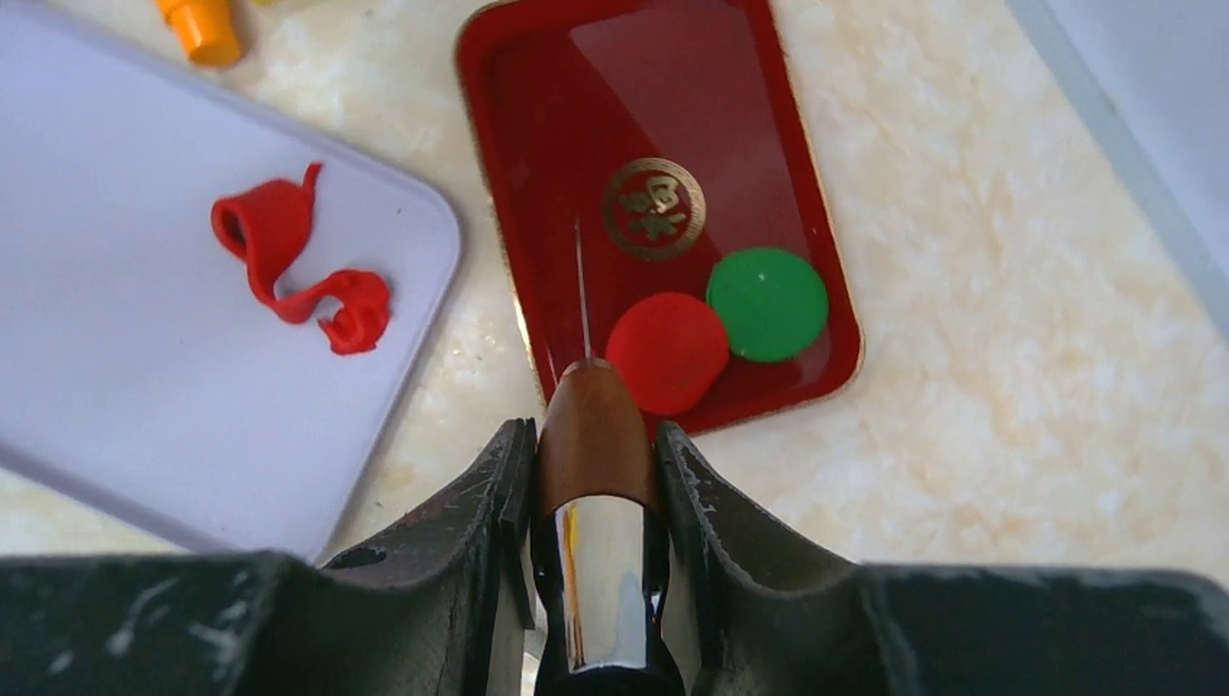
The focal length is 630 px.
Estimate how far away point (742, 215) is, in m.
0.340
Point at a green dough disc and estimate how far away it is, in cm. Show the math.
Pixel: (765, 296)
Endpoints: (745, 250), (795, 355)
Size in the image = sqrt((795 - 745)^2 + (355 - 250)^2) = 116 px
True size ≈ 6.1 cm
Distance from the camera = focal length * true size / size in the image = 630 * 6.1 / 116 = 33.1 cm
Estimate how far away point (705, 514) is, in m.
0.094
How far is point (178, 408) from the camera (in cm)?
32.5
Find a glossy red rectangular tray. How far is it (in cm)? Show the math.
Pixel: (629, 90)
Endpoints: (504, 242), (811, 163)
Size in the image = sqrt((811 - 504)^2 + (242 - 163)^2) = 317 px
True size ≈ 17.1 cm
Distance from the camera = focal length * true size / size in the image = 630 * 17.1 / 317 = 34.0 cm
